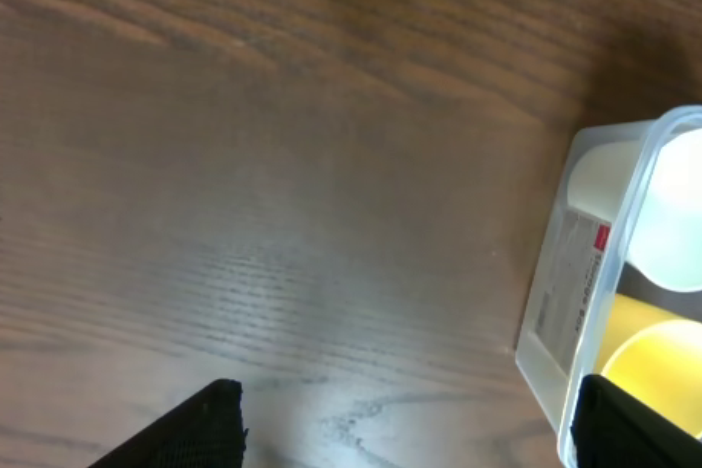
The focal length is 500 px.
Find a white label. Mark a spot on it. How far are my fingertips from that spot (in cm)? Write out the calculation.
Where the fingertips would meet: pixel (392, 403), depth ≈ 9.5 cm
White label: pixel (583, 236), depth ≈ 25.9 cm
Forward = object depth - fingertip depth = 25.9 - 9.5 = 16.4 cm
Right of the fingertips ≈ 9.8 cm
Down from the fingertips ≈ -2.9 cm
Total distance = √(forward² + right² + down²) = √(16.4² + 9.8² + (-2.9)²) = 19.3 cm
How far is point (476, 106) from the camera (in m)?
0.29
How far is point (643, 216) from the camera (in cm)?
23.2
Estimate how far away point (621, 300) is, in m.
0.27
